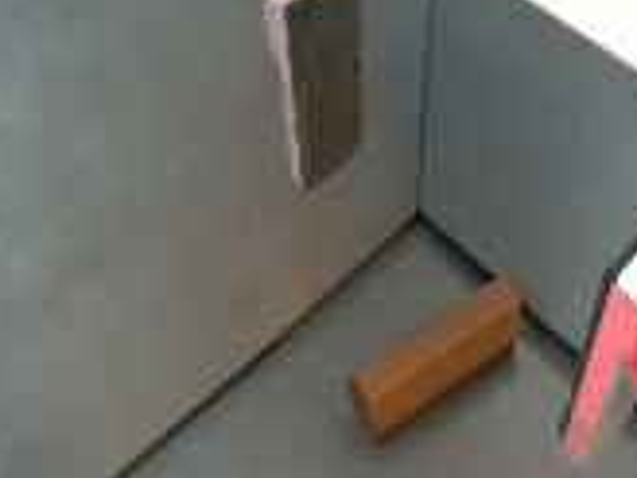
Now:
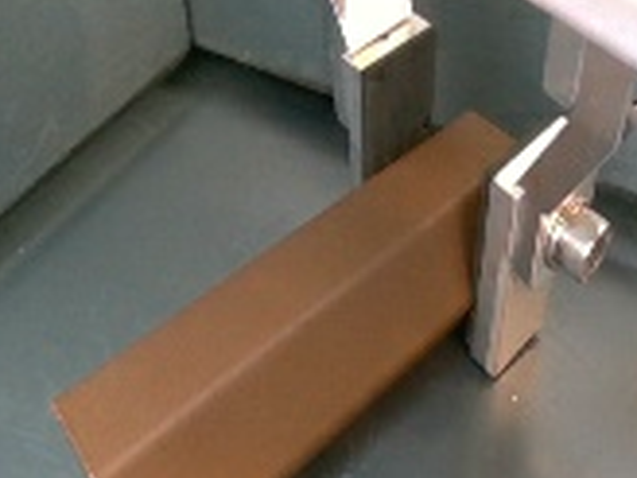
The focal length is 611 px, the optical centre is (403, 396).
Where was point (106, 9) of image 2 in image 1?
[382, 201]
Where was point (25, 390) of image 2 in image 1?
[334, 371]
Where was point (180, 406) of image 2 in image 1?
[393, 404]
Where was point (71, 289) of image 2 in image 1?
[352, 331]
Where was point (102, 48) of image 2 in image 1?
[378, 219]
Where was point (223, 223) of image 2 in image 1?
[416, 317]
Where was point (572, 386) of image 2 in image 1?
[542, 442]
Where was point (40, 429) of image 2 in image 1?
[339, 389]
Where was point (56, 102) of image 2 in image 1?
[356, 244]
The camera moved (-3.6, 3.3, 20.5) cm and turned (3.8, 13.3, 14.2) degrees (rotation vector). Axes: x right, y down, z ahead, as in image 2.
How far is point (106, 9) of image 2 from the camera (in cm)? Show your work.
Same point in image 1: (382, 201)
Lens distortion: small, but non-square pixels can throw off triangulation
Estimated depth ≈ 17.7 cm
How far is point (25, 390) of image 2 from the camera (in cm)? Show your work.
Same point in image 1: (334, 371)
Lens distortion: small
With the camera's turn undone = (334, 371) rotated by (-3.8, -13.3, -14.2) degrees = (186, 448)
Shift in x = 186 − 25 = 161 px
Pixels from centre = 186 − 403 = -217 px
Depth = (focal length × move right − pixels from centre × move ahead) / shift = (611 × (-3.6) − (-217) × 20.5) / 161 = (-2199.6 − (-4448.5)) / 161 = 2248.9 / 161 = 14.0 cm
